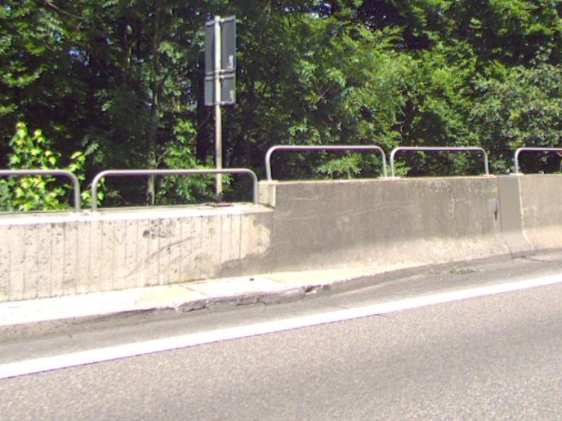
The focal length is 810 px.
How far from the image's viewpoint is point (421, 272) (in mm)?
10279

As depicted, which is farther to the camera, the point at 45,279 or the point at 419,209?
the point at 419,209

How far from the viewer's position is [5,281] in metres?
7.21

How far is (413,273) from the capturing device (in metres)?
10.2

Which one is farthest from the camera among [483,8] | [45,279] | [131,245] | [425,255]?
[483,8]

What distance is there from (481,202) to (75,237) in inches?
245

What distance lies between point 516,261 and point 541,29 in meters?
14.8

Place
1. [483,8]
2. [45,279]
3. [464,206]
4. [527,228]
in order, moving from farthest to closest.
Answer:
[483,8] → [527,228] → [464,206] → [45,279]

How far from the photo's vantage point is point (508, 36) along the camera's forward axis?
2634 centimetres

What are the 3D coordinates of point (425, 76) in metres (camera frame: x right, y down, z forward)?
(4.27, -3.79, 23.53)

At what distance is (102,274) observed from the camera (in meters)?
7.82

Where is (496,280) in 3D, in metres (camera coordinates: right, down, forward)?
(2.58, 0.80, 9.71)

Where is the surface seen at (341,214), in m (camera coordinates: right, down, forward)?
(0.74, 0.05, 9.77)

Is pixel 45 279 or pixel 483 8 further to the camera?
pixel 483 8

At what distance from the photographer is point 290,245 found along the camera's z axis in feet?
30.4

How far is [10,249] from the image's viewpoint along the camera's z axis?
7.22 meters

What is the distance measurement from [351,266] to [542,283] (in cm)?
220

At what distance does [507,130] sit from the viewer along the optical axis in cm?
2148

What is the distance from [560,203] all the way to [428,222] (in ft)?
10.7

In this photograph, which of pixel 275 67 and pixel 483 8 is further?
pixel 483 8

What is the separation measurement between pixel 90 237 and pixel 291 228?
2.46m

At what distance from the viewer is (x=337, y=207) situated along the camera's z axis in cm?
973

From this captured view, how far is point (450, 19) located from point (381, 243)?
21.4 meters
